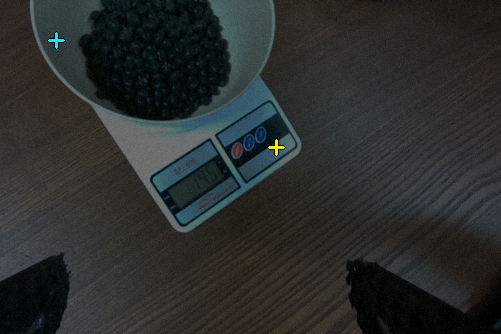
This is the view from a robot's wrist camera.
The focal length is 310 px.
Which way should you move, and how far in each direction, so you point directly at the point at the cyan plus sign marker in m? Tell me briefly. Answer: Roughly 0.115 m to the left and 0.059 m up.
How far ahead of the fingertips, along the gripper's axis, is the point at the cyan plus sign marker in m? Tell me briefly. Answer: Roughly 0.165 m ahead of the tips.
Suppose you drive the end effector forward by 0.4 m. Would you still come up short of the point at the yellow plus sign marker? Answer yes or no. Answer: no
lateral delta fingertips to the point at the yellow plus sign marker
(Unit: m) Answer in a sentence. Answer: It comes to 0.060 m to the right.
